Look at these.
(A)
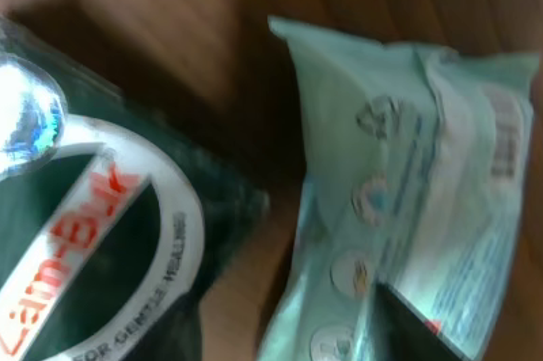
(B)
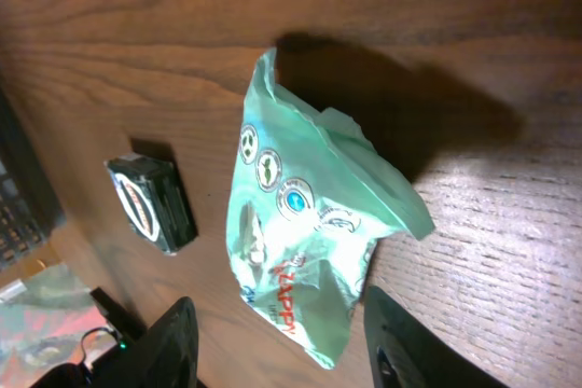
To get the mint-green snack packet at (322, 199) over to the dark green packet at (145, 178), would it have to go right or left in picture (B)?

Left.

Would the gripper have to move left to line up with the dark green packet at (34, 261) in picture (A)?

Yes.

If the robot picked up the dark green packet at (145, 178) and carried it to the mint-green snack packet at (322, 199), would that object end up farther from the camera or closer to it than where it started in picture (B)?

Closer.

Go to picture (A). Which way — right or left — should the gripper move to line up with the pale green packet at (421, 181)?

Right.

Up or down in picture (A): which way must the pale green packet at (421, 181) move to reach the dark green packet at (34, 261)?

Down.

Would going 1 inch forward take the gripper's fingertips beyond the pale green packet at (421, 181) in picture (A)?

Yes.

